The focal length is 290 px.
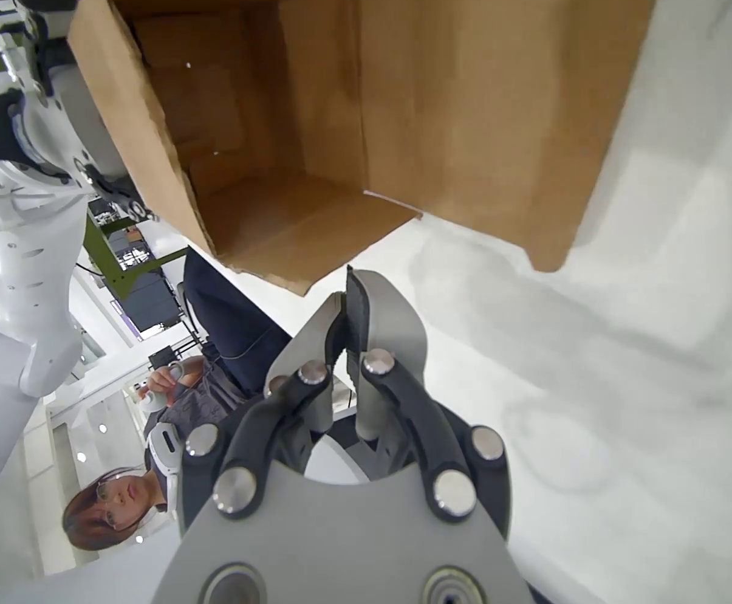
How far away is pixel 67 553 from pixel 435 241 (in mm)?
5647

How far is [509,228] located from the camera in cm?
9.9

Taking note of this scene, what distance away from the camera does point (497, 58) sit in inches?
2.87

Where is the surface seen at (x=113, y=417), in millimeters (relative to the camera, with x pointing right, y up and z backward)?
(-4611, -2117, -4887)

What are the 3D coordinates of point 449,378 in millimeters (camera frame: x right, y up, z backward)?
(50, -47, -179)

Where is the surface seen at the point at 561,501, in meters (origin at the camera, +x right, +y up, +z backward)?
(0.114, -0.116, -0.165)

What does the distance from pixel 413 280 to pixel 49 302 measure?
0.410 meters

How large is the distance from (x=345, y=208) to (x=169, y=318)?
6.531m

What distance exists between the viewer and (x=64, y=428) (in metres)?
4.375

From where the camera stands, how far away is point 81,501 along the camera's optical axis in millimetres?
685

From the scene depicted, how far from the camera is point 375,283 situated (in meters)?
0.104

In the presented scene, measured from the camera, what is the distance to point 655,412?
9.9 centimetres

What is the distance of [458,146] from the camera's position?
3.70 inches

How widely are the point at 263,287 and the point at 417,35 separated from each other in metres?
0.307

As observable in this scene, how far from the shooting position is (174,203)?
3.73 inches

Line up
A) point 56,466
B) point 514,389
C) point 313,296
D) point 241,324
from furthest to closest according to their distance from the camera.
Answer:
point 56,466 > point 241,324 > point 313,296 > point 514,389

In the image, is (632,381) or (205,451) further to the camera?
(632,381)

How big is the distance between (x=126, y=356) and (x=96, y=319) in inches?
34.59

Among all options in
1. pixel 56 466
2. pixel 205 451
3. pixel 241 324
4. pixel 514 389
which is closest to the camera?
pixel 205 451

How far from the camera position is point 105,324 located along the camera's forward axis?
4931 mm

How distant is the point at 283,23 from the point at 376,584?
18.4 cm

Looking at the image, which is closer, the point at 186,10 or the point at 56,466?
the point at 186,10

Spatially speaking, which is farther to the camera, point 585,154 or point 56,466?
point 56,466
